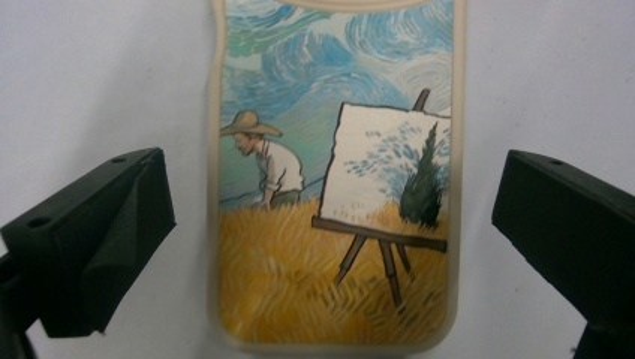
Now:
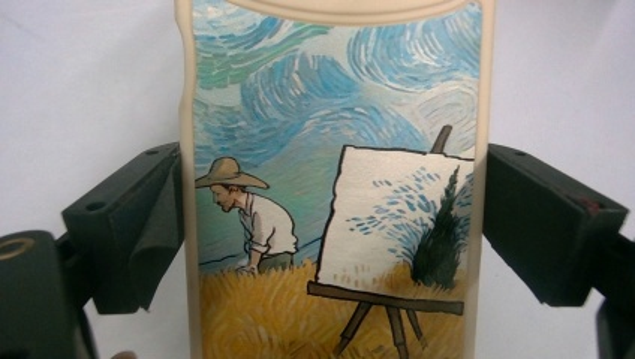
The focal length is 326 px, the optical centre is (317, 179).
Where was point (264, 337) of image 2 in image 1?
moved
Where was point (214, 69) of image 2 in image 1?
moved
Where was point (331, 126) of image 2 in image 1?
moved
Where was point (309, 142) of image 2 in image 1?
moved
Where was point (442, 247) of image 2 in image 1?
moved
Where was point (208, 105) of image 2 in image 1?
moved
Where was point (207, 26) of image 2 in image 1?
moved
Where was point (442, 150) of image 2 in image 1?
moved
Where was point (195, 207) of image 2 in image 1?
moved
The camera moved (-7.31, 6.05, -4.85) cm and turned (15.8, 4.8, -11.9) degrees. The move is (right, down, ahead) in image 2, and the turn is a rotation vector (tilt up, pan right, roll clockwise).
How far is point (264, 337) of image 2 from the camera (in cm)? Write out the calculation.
Same point in image 1: it moved, so can't triangulate
Depth by eye ≈ 8.2 cm
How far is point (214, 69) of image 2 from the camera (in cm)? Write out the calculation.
Same point in image 1: it moved, so can't triangulate
Depth by eye ≈ 7.8 cm
